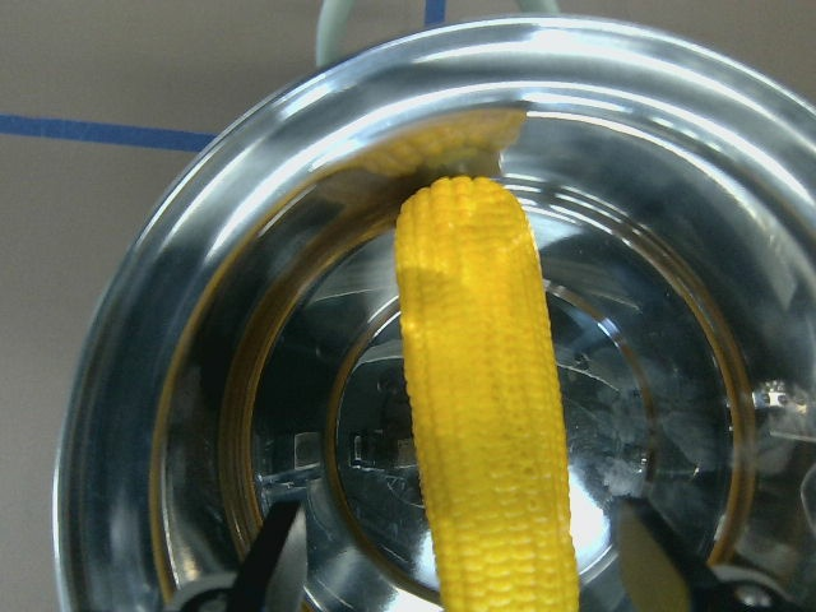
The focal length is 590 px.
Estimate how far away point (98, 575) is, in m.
0.143
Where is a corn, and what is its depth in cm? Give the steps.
Position in the image: (477, 343)
Edges: (413, 408), (559, 387)
Span in pixels = √((559 − 413)² + (408 − 387)²) = 148 px
Real span ≈ 4.7 cm
Distance = focal length × real span / span in pixels = 590 × 4.7 / 148 = 18.7 cm
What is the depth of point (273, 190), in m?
0.158
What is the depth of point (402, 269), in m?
0.194
